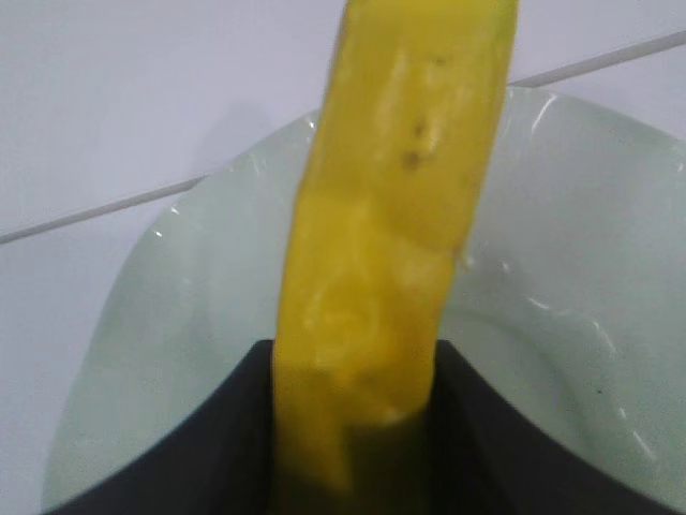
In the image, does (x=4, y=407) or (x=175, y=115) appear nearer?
(x=4, y=407)

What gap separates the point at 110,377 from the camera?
17.0 centimetres

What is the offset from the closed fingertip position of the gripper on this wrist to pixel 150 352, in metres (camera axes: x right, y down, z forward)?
(-0.068, 0.006, 0.059)

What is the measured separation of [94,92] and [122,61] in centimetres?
2.3

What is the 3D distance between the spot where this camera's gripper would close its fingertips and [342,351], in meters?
0.032

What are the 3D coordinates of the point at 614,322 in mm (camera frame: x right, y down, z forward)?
(92, 28, 180)

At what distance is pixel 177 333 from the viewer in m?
0.186

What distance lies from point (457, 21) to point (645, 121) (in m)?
0.178

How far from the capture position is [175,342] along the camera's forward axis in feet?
0.606

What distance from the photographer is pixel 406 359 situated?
0.095 m

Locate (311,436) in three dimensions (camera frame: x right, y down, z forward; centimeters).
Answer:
(-0.6, 3.5, 9.4)

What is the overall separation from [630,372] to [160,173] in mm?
210

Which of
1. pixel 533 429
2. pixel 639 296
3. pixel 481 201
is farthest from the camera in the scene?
pixel 481 201

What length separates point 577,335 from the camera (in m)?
0.188

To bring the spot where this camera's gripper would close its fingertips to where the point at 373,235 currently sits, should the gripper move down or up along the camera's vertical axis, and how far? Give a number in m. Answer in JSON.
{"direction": "up", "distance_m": 0.033}

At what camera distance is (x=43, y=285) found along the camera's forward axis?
23.0 centimetres

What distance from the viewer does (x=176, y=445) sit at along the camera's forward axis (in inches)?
3.03

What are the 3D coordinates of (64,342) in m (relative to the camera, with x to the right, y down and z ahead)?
(-0.114, 0.042, 0.217)

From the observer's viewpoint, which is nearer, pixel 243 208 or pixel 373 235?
pixel 373 235

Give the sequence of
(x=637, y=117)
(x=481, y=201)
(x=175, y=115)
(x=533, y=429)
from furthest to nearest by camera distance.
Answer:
(x=175, y=115) > (x=637, y=117) > (x=481, y=201) > (x=533, y=429)

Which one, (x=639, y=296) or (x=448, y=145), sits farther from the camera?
(x=639, y=296)

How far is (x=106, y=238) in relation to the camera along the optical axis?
9.33 inches

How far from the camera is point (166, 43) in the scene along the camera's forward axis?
0.941 feet

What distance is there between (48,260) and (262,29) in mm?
157

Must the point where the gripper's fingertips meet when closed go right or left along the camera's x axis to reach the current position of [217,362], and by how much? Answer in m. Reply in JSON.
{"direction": "left", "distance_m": 0.049}

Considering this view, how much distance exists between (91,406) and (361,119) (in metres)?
0.129

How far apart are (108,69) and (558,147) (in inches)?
9.11
